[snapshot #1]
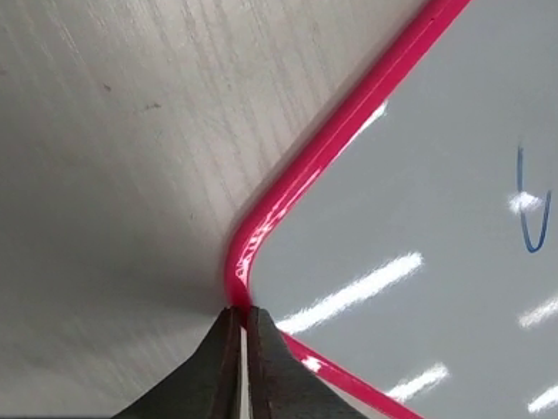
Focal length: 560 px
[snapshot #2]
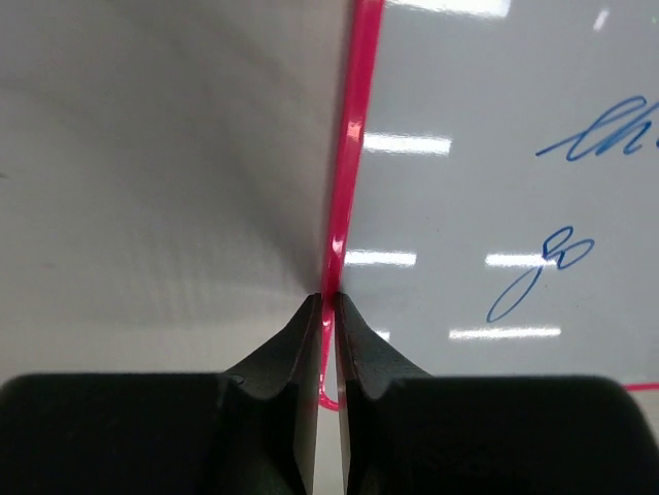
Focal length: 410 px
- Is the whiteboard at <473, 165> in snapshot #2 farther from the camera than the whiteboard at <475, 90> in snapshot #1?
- No.
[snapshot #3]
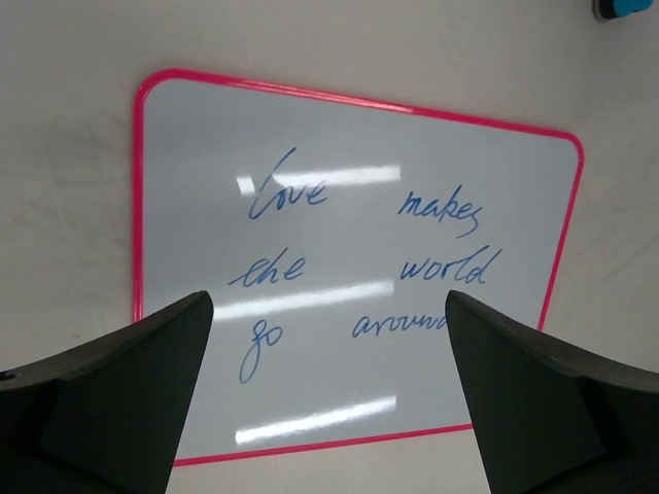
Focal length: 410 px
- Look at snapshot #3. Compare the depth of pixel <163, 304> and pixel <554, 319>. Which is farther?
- Pixel <554, 319>.
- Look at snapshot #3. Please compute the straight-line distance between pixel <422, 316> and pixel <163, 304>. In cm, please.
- 20.0 centimeters.
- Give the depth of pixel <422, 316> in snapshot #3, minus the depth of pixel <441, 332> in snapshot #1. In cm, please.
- 15.2 centimeters.
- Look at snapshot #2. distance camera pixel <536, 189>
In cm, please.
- 12.9 centimeters.
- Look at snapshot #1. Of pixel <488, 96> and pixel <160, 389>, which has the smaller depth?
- Pixel <160, 389>.
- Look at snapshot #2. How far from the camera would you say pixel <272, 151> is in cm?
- 11.3 centimeters.
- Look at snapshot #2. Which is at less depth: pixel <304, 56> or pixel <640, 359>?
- Pixel <304, 56>.
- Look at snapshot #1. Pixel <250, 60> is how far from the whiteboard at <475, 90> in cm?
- 6.2 centimeters.
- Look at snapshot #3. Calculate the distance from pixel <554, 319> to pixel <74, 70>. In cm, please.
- 42.3 centimeters.
